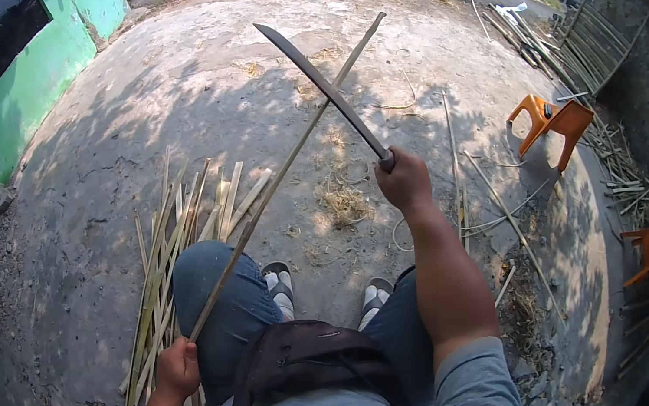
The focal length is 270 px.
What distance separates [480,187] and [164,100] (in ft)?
4.954

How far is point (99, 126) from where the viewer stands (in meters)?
0.965

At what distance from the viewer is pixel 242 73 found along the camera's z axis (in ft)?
3.894

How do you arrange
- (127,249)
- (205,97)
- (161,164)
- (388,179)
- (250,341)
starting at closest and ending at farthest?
(250,341), (388,179), (127,249), (161,164), (205,97)

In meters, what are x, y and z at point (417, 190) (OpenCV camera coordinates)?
(0.148, -0.020, 0.404)

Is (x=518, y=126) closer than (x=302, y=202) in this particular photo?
No

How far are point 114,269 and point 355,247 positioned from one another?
2.763 ft

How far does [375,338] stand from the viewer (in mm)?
413

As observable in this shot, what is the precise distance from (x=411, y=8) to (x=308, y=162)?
5.922 ft

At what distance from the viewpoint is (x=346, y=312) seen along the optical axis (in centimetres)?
76.2

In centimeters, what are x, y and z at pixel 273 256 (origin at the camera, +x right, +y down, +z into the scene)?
(-15.5, 16.6, 80.5)

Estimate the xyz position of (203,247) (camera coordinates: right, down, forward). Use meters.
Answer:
(-0.192, 0.071, 0.390)

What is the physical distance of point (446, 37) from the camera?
1.463 metres

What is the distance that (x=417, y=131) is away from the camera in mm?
1051

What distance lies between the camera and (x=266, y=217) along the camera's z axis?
86.0 cm

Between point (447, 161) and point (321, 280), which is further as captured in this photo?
point (447, 161)

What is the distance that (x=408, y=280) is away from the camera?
46.0 centimetres

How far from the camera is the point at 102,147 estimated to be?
91.8 cm

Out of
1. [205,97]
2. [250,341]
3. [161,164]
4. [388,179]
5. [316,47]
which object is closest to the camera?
[250,341]

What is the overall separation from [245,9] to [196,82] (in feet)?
3.433

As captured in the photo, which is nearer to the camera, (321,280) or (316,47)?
(321,280)

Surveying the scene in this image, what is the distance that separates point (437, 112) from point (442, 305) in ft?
3.361

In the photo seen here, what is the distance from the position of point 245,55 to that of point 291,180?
88.0 centimetres
